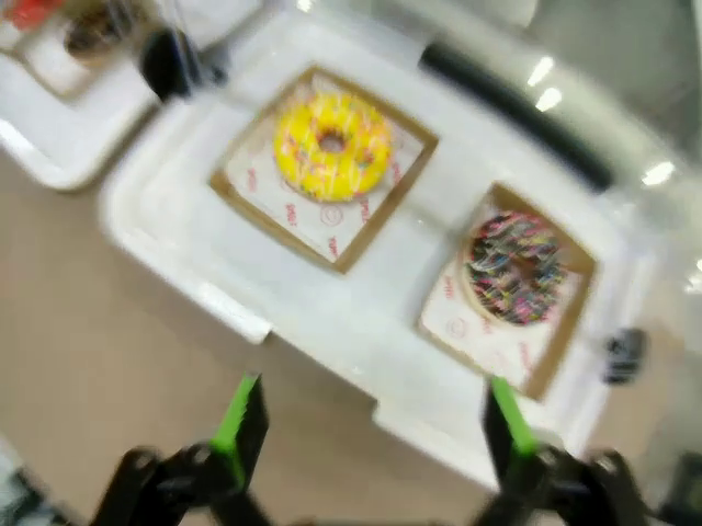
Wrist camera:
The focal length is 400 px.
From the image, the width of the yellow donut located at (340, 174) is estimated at 9.2 cm.
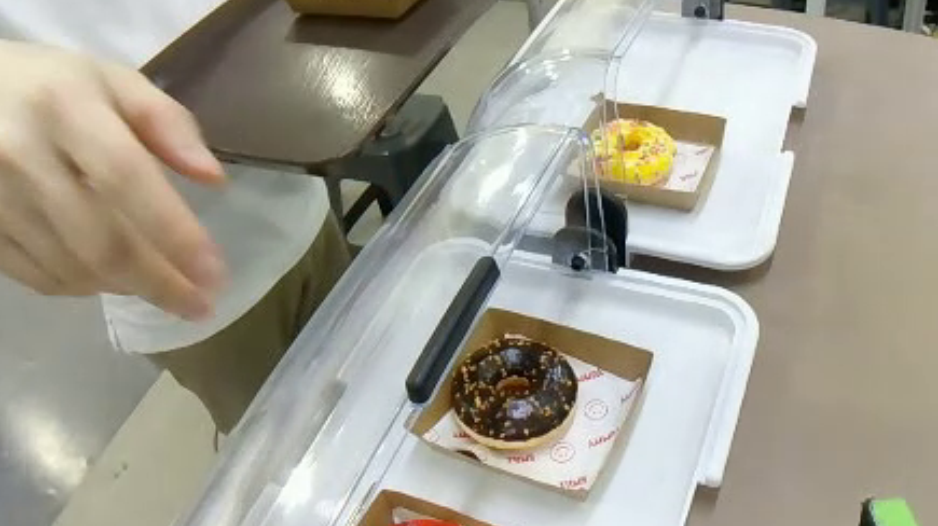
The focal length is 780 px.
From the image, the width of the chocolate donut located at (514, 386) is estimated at 8.9 cm.
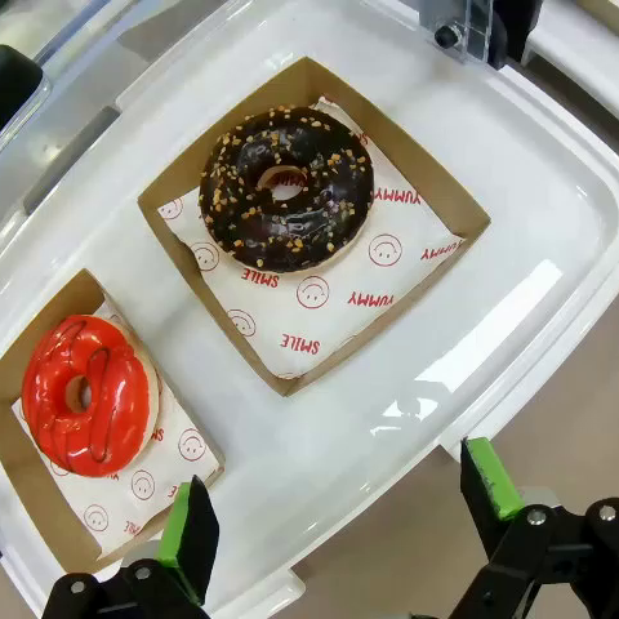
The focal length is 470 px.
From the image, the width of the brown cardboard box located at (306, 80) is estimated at 13.5 cm.
